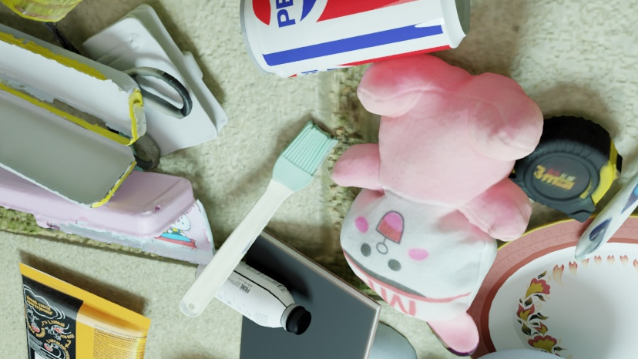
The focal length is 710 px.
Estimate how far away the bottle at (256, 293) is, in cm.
63.4
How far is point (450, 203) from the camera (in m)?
0.468
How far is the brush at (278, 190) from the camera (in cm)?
59.6
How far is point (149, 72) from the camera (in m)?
0.554
